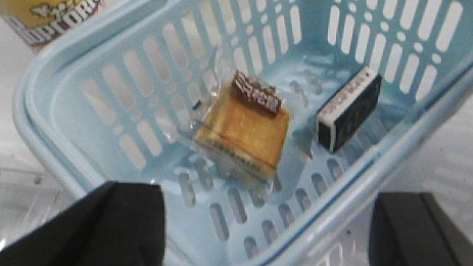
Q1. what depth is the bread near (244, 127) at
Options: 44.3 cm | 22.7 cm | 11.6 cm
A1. 44.3 cm

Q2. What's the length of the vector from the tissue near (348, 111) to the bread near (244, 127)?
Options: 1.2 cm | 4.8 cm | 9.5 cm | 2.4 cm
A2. 9.5 cm

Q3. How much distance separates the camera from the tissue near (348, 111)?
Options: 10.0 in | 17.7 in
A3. 17.7 in

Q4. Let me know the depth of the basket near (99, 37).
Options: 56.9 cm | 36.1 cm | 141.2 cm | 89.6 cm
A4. 36.1 cm

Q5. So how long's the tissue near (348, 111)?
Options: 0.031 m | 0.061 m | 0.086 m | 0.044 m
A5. 0.086 m

